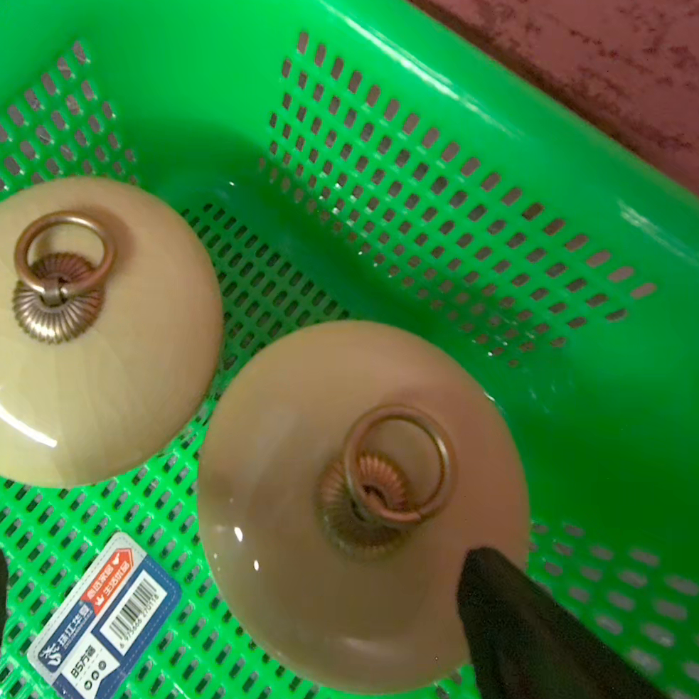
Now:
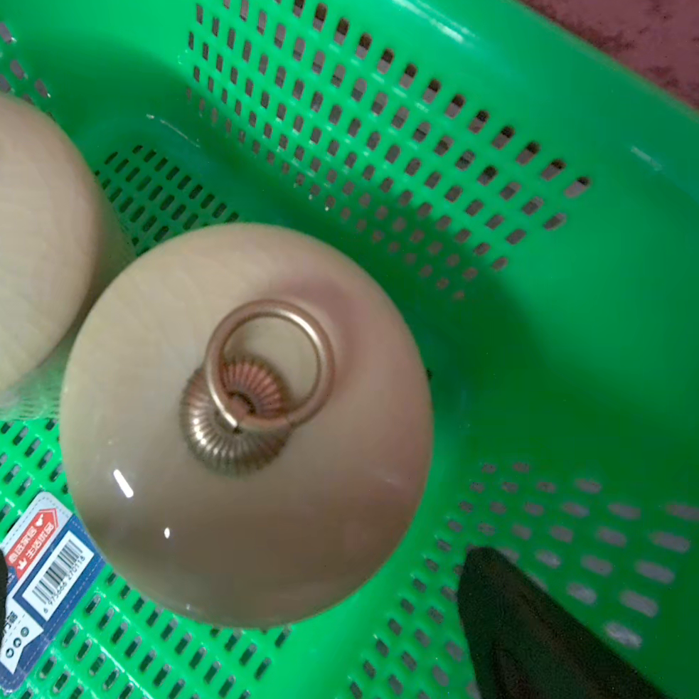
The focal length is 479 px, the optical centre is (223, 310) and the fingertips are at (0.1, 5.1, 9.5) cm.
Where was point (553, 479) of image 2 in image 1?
[609, 547]
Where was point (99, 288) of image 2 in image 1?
[223, 369]
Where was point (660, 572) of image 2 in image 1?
out of view
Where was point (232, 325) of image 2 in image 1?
[367, 424]
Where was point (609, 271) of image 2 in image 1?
[671, 365]
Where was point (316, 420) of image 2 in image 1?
[439, 517]
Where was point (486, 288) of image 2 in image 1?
[541, 361]
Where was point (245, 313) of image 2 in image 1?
[379, 415]
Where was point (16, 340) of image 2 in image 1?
[157, 420]
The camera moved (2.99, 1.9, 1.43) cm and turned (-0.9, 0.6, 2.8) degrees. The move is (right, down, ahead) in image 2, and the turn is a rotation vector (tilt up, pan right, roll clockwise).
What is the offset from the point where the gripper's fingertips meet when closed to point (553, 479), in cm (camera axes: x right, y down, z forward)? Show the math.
Same point in image 1: (609, 547)
Lens distortion: small
With the camera's turn undone = (609, 547) rotated by (0.9, -0.6, -2.8) degrees = (609, 517)
Disparity in x = 609 - 553 = 56 px
Pixels from centre = 609 - 223 = 386 px
Depth = (focal length * move right - pixels from centre * move ahead) / disparity = (479 * 2.99 - 386 * 1.43) / 56 = (1432.21 - 551.98) / 56 = 880.23 / 56 = 15.7 cm
Right of the camera ≈ 10.8 cm
Down from the camera ≈ 5.2 cm
From the fingertips = (right, down, depth) - fingertips = (10.8, 5.2, 15.7) - (0.1, 5.1, 9.5) = (10.7, 0.1, 6.2) cm
Between the fingers? no
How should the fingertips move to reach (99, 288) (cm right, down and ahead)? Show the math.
Same point in image 1: (223, 369)
Lens distortion: small
With the camera's turn undone = (223, 369) rotated by (0.9, -0.6, -2.8) degrees = (221, 361)
Disparity in x = 221 - 99 = 122 px
Pixels from centre = 221 - 223 = -2 px
Depth = (focal length * move right - pixels from centre * move ahead) / disparity = (479 * 2.99 - (-2) * 1.43) / 122 = (1432.21 - (-2.86)) / 122 = 1435.07 / 122 = 11.8 cm
Right of the camera = (x - centre x) * depth / focal length = (99 - 223) * 11.8 / 479 = -3.1 cm
Down from the camera = (y - centre y) * depth / focal length = (288 - 310) * 11.8 / 479 = -0.5 cm
From the fingertips = (right, down, depth) - fingertips = (-3.1, -0.5, 11.8) - (0.1, 5.1, 9.5) = (-3.2, -5.6, 2.3) cm
Between the fingers? no
